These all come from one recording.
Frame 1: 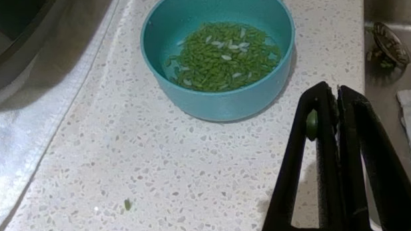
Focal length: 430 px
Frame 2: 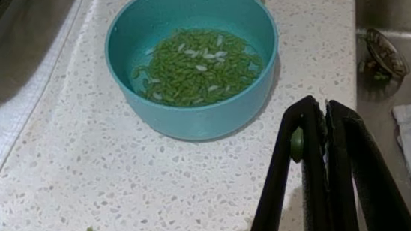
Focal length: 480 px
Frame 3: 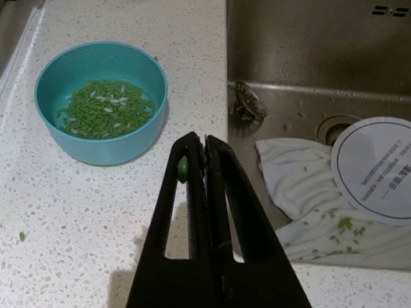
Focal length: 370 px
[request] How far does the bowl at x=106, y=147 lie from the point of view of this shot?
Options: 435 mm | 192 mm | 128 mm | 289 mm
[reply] 289 mm
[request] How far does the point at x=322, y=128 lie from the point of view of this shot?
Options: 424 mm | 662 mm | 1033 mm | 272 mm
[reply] 662 mm
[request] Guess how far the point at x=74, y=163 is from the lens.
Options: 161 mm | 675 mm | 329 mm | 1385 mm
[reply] 329 mm
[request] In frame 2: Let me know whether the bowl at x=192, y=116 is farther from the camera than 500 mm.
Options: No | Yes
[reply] No
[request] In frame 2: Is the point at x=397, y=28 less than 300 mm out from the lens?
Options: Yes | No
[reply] No
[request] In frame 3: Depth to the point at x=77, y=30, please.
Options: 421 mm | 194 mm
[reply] 421 mm
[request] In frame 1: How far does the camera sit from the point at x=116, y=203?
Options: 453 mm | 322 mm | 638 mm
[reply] 322 mm
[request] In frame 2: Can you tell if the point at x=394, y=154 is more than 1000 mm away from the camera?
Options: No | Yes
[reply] No
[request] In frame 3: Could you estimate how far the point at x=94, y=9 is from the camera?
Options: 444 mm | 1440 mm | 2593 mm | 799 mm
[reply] 444 mm
